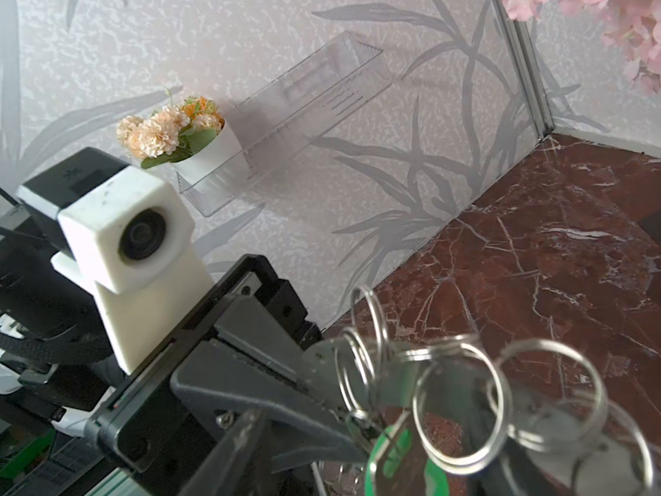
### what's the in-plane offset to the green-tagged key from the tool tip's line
The offset is 0.010 meters right and 0.016 meters down.

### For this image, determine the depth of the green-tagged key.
Roughly 0.100 meters from the viewpoint.

